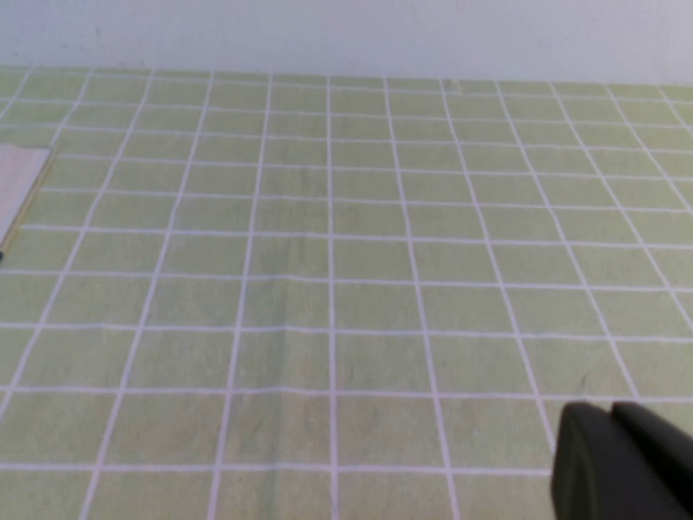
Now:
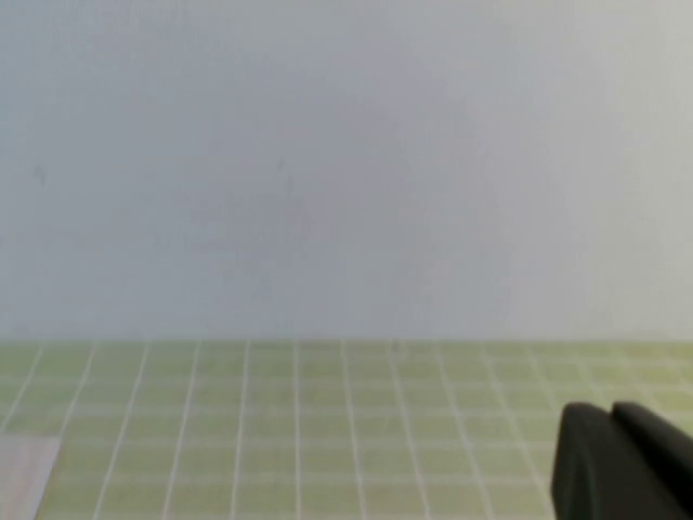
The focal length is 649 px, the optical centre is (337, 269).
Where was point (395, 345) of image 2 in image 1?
[447, 83]
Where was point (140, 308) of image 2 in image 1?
[141, 31]
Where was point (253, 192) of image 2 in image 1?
out of view
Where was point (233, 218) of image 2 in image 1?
out of view
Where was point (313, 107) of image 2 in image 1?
out of view
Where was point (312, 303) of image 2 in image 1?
[347, 29]
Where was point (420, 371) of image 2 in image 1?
[478, 106]
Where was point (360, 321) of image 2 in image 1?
[404, 56]
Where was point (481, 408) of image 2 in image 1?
[553, 140]
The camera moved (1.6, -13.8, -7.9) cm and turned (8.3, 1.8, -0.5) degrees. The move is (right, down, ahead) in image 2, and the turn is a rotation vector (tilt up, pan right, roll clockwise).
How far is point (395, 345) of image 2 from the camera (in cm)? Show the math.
In image 1: (447, 83)
Lens distortion: small
Without the rotation = (447, 83) rotated by (-8.3, -1.8, 0.5) degrees = (424, 183)
Shift in y = 183 - 345 = -162 px
Pixels from centre = 183 - 269 = -86 px
Depth = (focal length × move down - pixels from centre × move ahead) / shift = (649 × (-13.8) - (-86) × (-7.9)) / (-162) = (-8956.2 - 679.4) / (-162) = -9635.6 / (-162) = 59.5 cm
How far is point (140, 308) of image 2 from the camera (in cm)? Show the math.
In image 1: (141, 31)
Lens distortion: small
Without the rotation = (141, 31) rotated by (-8.3, -1.8, 0.5) degrees = (129, 130)
Shift in y = 130 - 308 = -178 px
Pixels from centre = 130 - 269 = -139 px
Depth = (focal length × move down - pixels from centre × move ahead) / shift = (649 × (-13.8) - (-139) × (-7.9)) / (-178) = (-8956.2 - 1098.1) / (-178) = -10054.3 / (-178) = 56.5 cm
